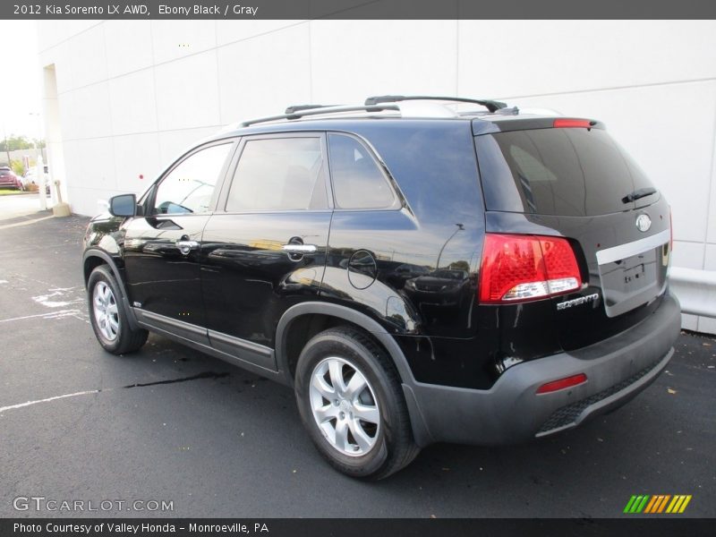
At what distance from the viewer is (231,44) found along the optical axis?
35.6ft

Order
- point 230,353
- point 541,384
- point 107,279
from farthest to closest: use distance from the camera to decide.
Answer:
point 107,279 > point 230,353 > point 541,384

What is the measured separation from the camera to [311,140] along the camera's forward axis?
10.9 feet

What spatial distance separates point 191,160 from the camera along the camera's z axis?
13.8 feet

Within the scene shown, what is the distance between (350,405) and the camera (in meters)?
2.96

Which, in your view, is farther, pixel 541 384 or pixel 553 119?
pixel 553 119

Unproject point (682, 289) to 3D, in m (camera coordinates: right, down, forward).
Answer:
(2.77, 0.18, 4.84)

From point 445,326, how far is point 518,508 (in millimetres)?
1035

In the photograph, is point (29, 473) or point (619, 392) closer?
point (619, 392)

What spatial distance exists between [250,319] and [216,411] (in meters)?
0.86

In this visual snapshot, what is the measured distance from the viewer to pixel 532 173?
259cm

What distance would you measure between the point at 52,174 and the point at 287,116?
20.1 meters

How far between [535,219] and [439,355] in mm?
730

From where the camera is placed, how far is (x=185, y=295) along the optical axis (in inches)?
158

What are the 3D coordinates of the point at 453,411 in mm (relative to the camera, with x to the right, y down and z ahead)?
(429, 642, 2547)

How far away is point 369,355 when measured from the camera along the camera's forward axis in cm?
279

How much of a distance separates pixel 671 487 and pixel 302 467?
194cm

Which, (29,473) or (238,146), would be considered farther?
(238,146)

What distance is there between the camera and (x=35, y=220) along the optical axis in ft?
59.0

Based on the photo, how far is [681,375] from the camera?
432 centimetres

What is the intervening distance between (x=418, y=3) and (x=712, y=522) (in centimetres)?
664

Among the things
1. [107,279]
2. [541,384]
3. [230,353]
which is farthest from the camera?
[107,279]

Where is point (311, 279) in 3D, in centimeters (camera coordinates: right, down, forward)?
(-25, 6, 302)
